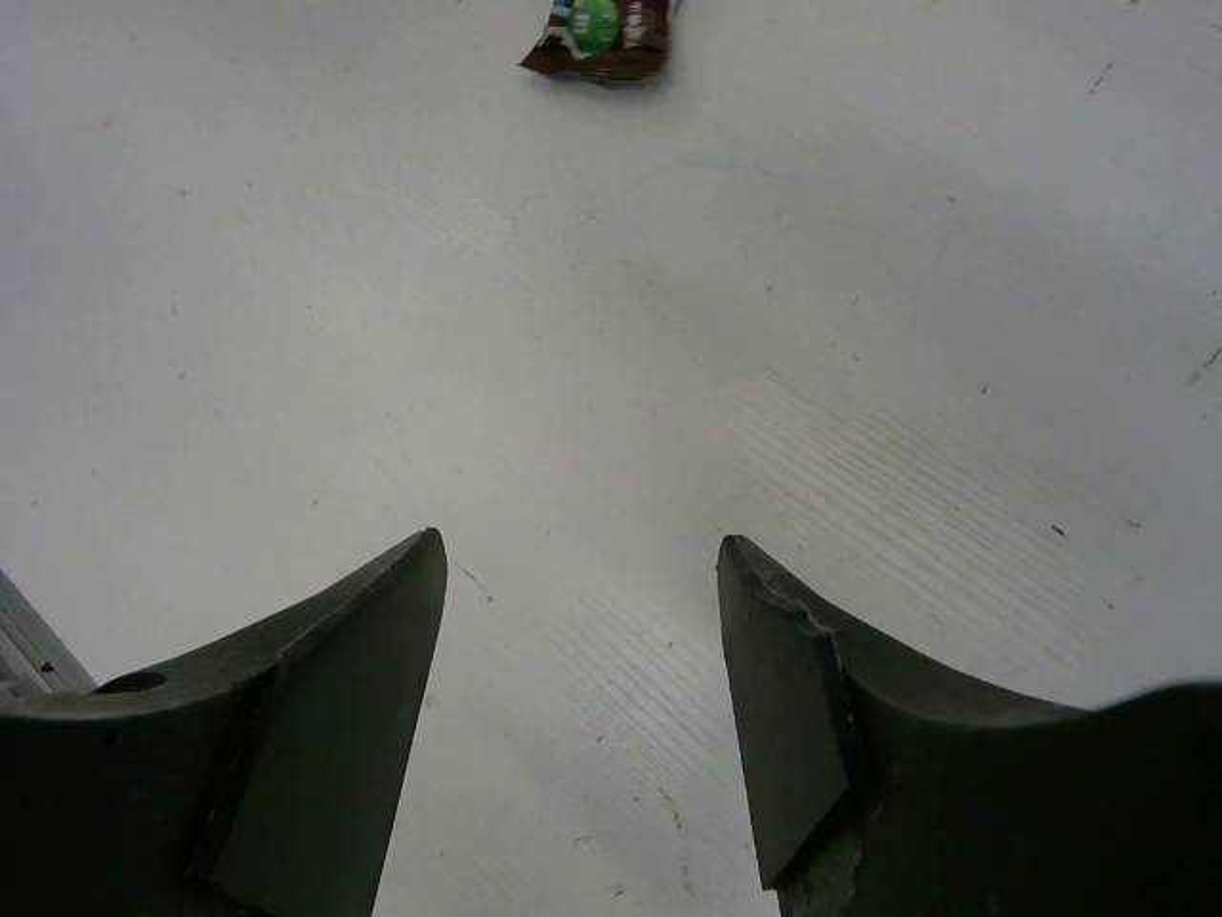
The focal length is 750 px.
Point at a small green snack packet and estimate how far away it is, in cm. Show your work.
Location: (596, 39)
Opposite edges: (541, 41), (667, 41)
Size in pixels = 667 - 541 = 126 px
True size: about 5.1 cm
Distance = focal length * true size / size in pixels = 750 * 5.1 / 126 = 30.4 cm
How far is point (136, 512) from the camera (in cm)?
34.2
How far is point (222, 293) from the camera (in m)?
0.34
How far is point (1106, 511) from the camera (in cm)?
23.9
